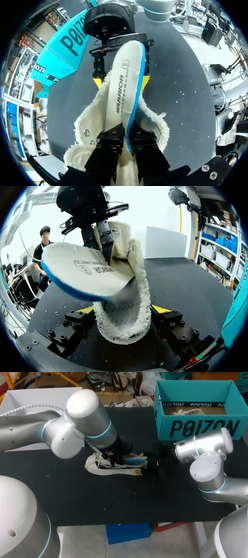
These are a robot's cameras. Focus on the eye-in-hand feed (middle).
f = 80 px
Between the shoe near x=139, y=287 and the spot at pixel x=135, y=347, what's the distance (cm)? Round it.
8cm.
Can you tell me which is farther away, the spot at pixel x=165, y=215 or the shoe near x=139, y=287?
The spot at pixel x=165, y=215.
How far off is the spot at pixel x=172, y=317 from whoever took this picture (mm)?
63mm.
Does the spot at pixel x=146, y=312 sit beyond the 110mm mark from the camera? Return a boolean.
False
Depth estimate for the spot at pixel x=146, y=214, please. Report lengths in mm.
1218mm.
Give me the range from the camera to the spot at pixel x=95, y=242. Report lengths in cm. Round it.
12cm.
